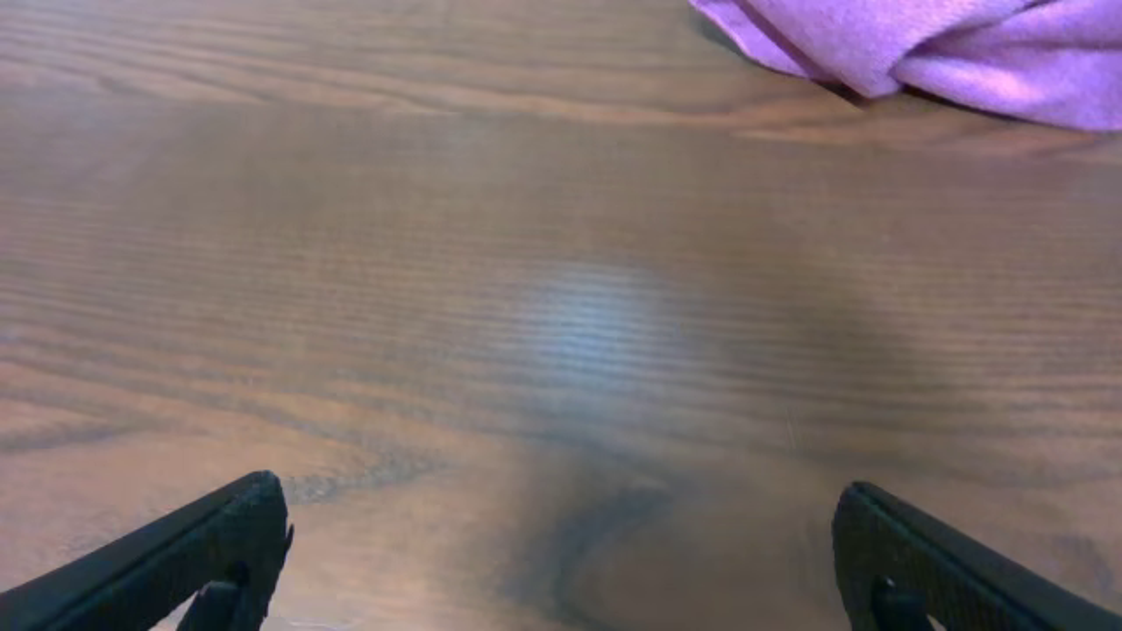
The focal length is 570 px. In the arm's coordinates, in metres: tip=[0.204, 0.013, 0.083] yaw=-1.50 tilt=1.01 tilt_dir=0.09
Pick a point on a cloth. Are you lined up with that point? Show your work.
Cloth: at (1019, 58)
Going straight down, the gripper lands at: (564, 596)
Offset right in the picture ≈ 0.211 m
Offset up in the picture ≈ 0.223 m
Picture right, in the arm's axes = (cos(yaw), sin(yaw)) = (cos(-1.50), sin(-1.50)) = (0.071, -0.997)
Picture up, in the arm's axes = (-sin(yaw), cos(yaw)) = (0.997, 0.071)
Move = offset right × picture right + offset up × picture up = 0.211 × (0.071, -0.997) + 0.223 × (0.997, 0.071) = (0.237, -0.195) m
New position = tip + move = (0.204, 0.013) + (0.237, -0.195) = (0.441, -0.182) m
Distance to move = √(0.237² + (-0.195)²) = 0.307 m
Lined up (within 0.02 m)? 0.307 ≥ 0.02, so no
